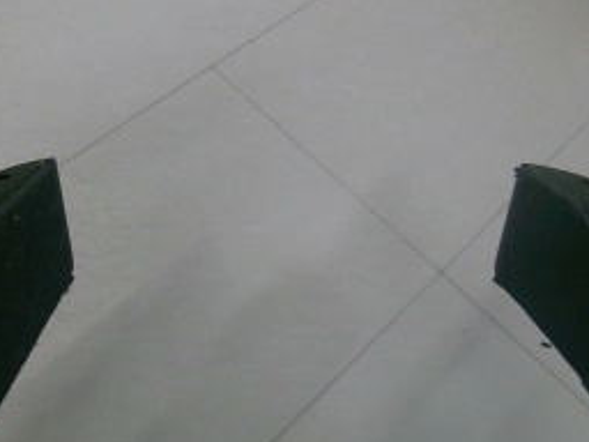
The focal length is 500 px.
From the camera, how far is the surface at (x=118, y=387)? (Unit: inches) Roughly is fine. 4
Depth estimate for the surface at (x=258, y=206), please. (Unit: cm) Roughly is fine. 14
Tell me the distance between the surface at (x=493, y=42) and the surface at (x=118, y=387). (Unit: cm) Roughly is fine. 16
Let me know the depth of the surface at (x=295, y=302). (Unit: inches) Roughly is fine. 5
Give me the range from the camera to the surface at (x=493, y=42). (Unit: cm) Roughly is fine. 17
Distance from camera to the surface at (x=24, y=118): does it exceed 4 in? Yes.
